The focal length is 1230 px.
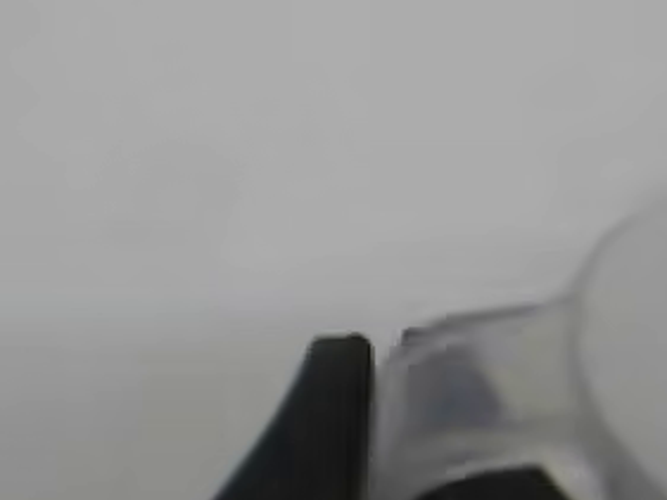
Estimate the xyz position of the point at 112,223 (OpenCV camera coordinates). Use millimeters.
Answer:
(-39, -5, 216)

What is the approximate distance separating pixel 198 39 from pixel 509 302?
9.5 centimetres

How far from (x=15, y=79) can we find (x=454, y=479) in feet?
0.59

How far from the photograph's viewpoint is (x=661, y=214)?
0.21 m

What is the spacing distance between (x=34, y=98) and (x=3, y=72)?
0.47 inches

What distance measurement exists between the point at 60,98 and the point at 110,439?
85mm

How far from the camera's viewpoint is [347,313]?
198 millimetres

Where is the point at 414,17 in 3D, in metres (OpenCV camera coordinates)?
(0.017, -0.049, 0.254)

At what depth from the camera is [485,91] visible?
0.772 feet

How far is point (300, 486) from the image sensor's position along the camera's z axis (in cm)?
9.1

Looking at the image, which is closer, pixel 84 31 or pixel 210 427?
pixel 210 427

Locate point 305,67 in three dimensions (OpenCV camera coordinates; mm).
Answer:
(-6, -37, 244)

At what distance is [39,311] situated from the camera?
0.20m

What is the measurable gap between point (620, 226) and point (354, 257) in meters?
0.05

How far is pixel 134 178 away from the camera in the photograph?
0.22 meters

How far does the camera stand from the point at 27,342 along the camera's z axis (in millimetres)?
199

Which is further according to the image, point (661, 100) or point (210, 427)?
point (661, 100)

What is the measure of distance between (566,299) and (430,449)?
0.11m

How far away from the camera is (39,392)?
192mm

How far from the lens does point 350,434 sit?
0.321 ft
